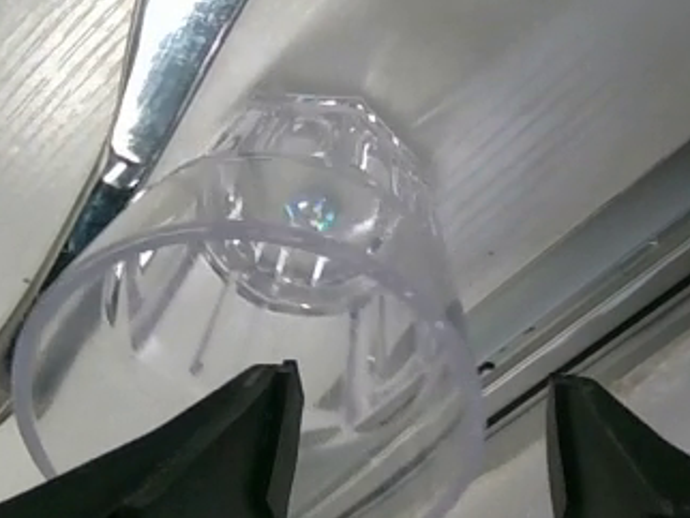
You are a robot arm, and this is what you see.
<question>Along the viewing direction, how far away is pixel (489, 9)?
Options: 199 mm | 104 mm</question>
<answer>199 mm</answer>
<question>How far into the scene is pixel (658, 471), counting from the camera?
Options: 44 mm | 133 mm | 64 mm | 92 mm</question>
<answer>92 mm</answer>
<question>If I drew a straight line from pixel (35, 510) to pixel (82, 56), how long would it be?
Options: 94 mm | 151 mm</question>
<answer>151 mm</answer>
